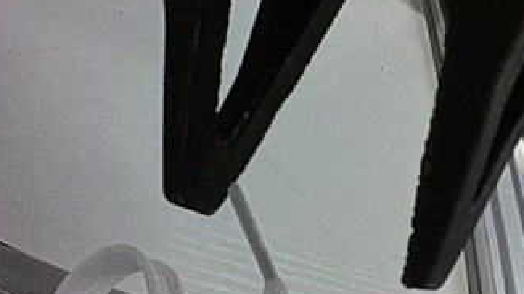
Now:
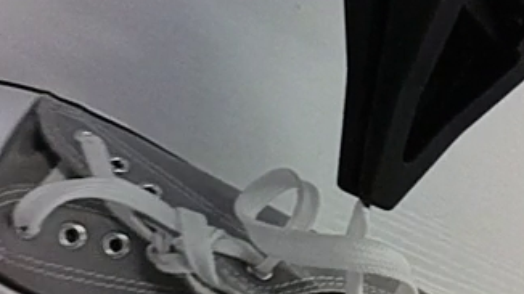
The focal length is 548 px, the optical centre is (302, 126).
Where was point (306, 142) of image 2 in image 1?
[145, 182]
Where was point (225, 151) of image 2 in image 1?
[41, 208]
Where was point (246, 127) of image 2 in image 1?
[66, 172]
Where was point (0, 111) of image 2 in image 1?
out of view
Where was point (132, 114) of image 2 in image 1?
out of view
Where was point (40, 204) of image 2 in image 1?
out of view
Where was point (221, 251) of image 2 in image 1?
out of view
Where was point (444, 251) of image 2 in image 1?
out of view
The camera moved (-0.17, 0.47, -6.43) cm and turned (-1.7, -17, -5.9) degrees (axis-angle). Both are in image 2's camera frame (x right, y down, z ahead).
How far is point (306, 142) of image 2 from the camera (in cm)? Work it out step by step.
Same point in image 1: (145, 182)
Lens distortion: too large to triangulate
Estimated depth ~ 28.7 cm
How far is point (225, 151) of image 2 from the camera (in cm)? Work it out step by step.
Same point in image 1: (41, 208)
Lens distortion: too large to triangulate
Estimated depth ~ 26.6 cm
